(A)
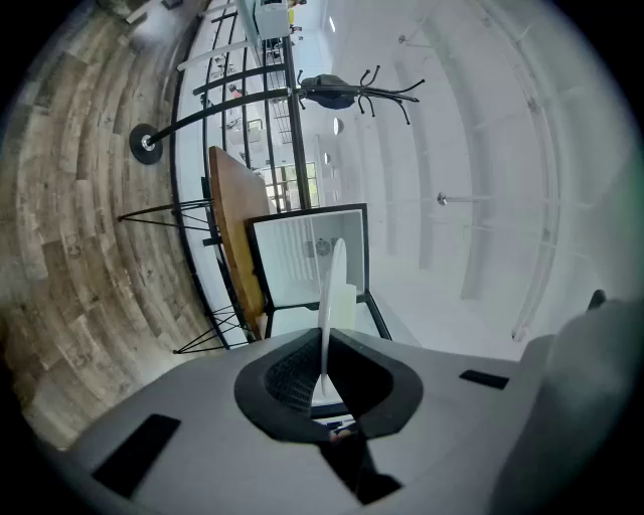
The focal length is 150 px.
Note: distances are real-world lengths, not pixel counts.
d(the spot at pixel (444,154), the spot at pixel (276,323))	4.12 metres
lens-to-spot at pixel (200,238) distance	1.47 metres
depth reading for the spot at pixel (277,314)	0.85 metres
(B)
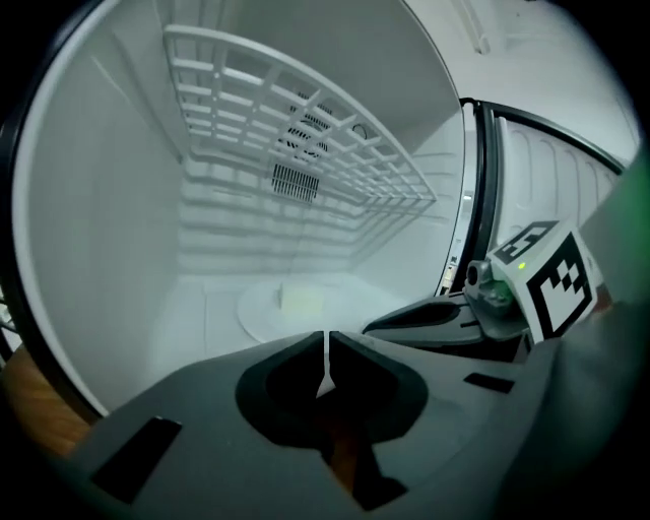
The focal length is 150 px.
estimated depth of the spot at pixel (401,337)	0.12 metres
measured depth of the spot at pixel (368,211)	0.34 metres
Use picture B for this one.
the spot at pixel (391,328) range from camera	0.14 metres
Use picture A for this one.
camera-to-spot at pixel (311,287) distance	0.93 metres
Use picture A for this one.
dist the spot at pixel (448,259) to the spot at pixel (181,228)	4.64 metres
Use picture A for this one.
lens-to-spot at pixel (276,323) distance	0.80 metres
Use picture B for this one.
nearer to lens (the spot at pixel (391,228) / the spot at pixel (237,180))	the spot at pixel (237,180)
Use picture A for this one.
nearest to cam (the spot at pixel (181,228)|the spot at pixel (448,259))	the spot at pixel (181,228)
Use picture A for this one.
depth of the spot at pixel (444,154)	2.33 metres
